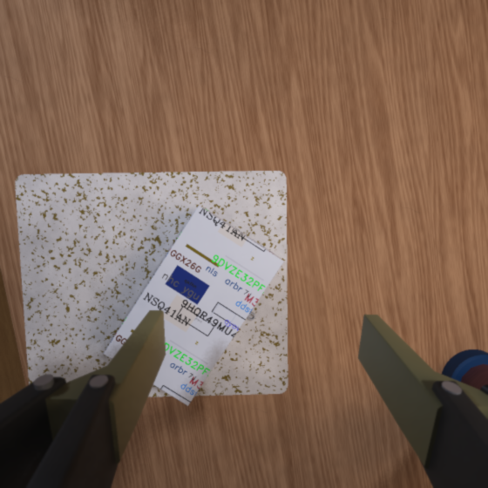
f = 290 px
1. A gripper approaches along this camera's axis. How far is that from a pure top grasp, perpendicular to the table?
4 deg
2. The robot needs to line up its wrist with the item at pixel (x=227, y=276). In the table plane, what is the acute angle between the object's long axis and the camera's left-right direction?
57 deg
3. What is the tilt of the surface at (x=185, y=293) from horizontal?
0 deg
